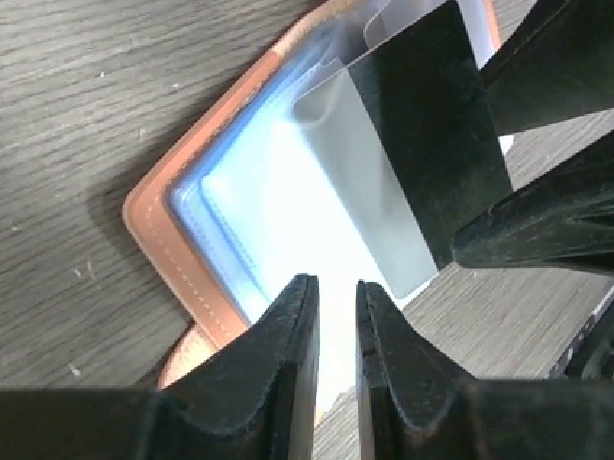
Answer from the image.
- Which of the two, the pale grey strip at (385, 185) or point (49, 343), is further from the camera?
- I'd go with the pale grey strip at (385, 185).
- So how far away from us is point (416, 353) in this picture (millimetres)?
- 94 millimetres or so.
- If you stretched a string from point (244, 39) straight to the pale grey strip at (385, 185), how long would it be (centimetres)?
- ~6.0 centimetres
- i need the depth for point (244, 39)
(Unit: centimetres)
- Its depth is about 15.5 centimetres.
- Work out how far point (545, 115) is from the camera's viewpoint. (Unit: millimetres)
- Estimated at 190 millimetres.
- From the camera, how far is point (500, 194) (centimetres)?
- 20.2 centimetres or so.
